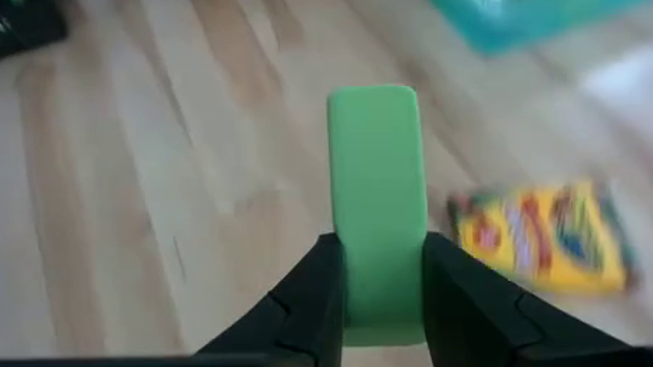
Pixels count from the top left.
Prompt: What's the actual width across the bright green block at (373,121)?
Response: 2.0 cm.

Prompt: I'm curious how long the bright green block at (373,121) is.
(a) 11.8 cm
(b) 5.8 cm
Response: b

